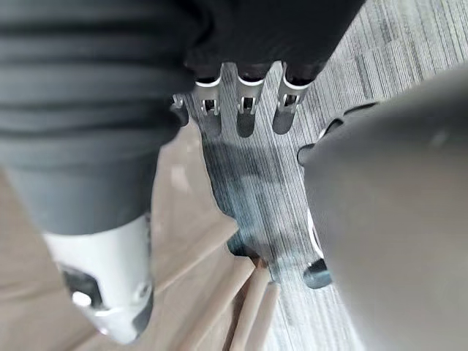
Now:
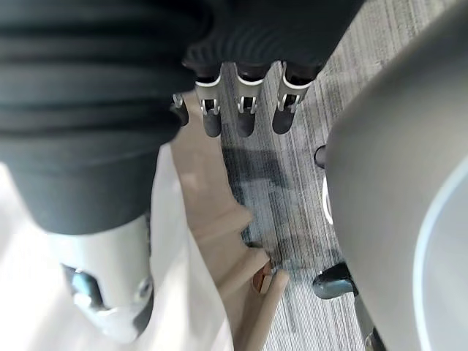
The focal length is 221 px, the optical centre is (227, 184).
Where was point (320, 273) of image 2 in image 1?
[310, 265]
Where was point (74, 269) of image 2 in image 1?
on the gripper
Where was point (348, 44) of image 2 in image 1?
hidden
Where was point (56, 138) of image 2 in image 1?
on the gripper
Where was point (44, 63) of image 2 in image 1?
on the gripper
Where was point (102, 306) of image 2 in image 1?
on the gripper
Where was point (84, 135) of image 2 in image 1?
on the gripper
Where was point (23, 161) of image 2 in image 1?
on the gripper
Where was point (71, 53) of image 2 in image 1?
on the gripper
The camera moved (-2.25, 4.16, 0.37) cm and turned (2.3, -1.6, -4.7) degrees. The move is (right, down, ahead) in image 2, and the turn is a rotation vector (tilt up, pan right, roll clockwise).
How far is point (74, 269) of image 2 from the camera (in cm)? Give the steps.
Same point in image 1: it moves with the camera, so can't triangulate
Depth: about 6.0 cm
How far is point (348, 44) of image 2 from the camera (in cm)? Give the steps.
Same point in image 1: hidden, so can't triangulate
Depth: about 55.6 cm
